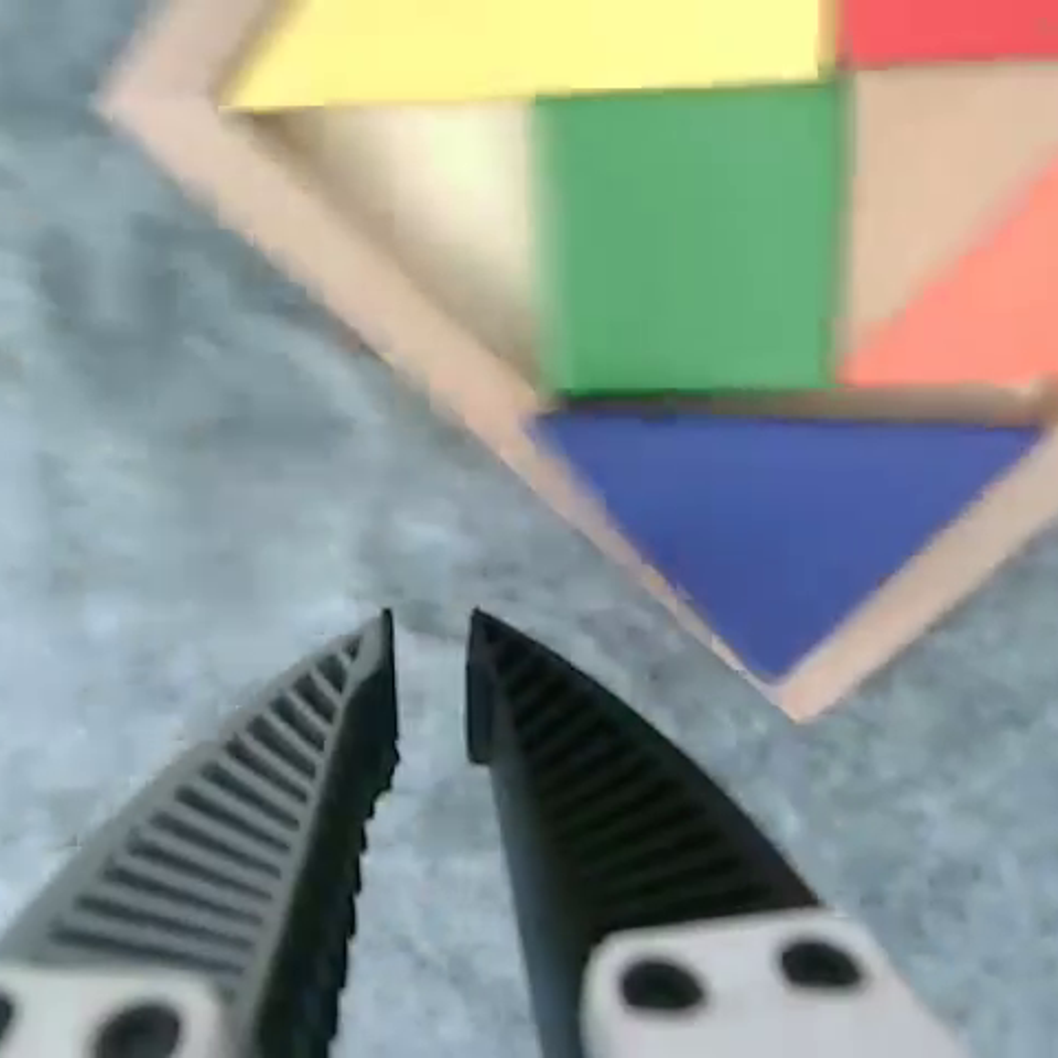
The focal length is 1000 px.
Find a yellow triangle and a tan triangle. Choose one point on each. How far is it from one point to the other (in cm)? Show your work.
Yellow triangle: at (525, 42), depth ≈ 10.7 cm
Tan triangle: at (964, 179), depth ≈ 11.3 cm
Difference in the image plane ≈ 5.1 cm
Depth difference = 11.3 - 10.7 = 0.6 cm
Straight-line distance = √(difference in the image plane² + depth difference²) = √(5.1² + 0.6²) = 5.1 cm
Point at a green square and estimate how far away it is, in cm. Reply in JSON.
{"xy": [688, 232], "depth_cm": 11.4}
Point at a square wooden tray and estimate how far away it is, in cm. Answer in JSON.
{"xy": [349, 300], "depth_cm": 12.0}
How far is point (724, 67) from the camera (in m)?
0.11
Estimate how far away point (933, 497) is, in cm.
12.4
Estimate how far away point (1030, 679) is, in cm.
14.2
